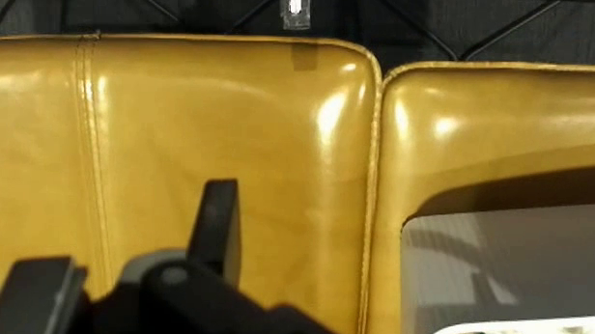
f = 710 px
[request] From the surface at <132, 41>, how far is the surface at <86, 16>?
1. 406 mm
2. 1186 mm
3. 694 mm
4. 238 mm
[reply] 3.
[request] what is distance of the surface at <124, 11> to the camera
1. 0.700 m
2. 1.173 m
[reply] 2.
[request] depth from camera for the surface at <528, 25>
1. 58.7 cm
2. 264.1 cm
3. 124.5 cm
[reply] 3.
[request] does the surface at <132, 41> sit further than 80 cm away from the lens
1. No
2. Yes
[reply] 1.
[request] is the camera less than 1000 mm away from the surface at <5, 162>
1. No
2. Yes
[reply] 2.
